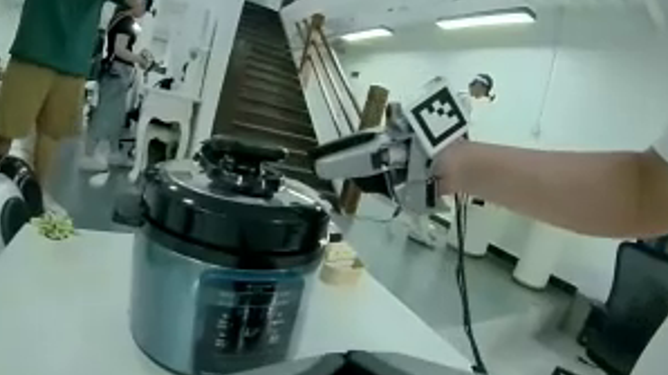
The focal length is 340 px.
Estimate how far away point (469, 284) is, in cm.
234.9
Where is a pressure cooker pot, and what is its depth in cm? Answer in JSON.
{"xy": [227, 239], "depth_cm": 33.0}
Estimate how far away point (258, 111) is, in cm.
385.2
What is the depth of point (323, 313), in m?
0.637
